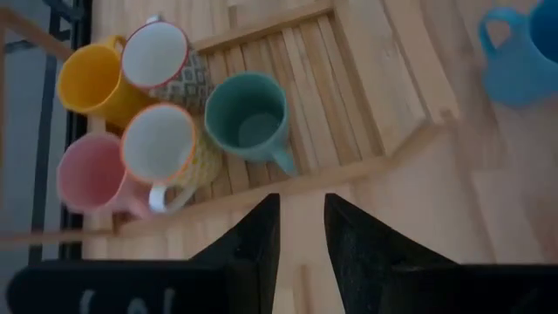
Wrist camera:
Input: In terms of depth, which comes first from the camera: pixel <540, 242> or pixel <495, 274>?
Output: Pixel <495, 274>.
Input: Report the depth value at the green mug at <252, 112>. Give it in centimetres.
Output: I'd estimate 37.9 cm.
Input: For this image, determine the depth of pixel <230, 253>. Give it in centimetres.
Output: That's 6.2 cm.
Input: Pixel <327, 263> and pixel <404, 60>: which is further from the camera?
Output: It would be pixel <327, 263>.
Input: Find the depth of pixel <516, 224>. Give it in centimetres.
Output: 31.8 cm.
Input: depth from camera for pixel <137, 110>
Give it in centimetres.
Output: It's roughly 36.6 cm from the lens.
